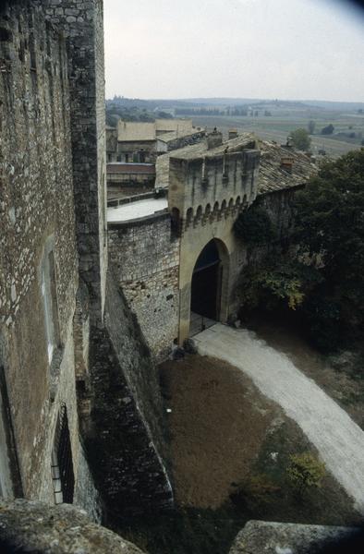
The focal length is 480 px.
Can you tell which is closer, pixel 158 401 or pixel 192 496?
pixel 192 496

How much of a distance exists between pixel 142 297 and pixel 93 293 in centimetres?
525

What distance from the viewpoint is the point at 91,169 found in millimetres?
8609

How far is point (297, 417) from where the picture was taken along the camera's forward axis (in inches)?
547

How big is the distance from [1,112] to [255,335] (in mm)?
15566

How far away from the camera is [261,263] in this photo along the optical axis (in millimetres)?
20047

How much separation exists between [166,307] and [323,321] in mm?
6052

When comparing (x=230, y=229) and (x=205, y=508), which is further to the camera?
(x=230, y=229)

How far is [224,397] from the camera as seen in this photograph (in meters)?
14.5

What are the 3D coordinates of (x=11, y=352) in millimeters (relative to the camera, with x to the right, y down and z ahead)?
(-1535, 678, 4281)

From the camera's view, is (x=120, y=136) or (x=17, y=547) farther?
(x=120, y=136)

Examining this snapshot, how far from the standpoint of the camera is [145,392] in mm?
12078

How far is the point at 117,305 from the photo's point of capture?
1266 centimetres

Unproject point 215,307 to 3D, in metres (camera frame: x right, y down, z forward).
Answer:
(1.38, 1.26, 19.42)

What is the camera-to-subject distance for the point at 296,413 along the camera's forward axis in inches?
556

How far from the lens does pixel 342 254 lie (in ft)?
57.3

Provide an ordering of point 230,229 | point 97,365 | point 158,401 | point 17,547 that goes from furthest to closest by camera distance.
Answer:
point 230,229
point 158,401
point 97,365
point 17,547

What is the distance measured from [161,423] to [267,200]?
10.4 metres

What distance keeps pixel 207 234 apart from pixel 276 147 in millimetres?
9623

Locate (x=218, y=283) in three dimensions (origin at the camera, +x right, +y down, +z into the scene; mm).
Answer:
(1456, 240, 18969)

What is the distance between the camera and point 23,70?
4.80m

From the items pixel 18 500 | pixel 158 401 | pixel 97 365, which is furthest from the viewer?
pixel 158 401

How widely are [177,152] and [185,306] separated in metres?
9.45
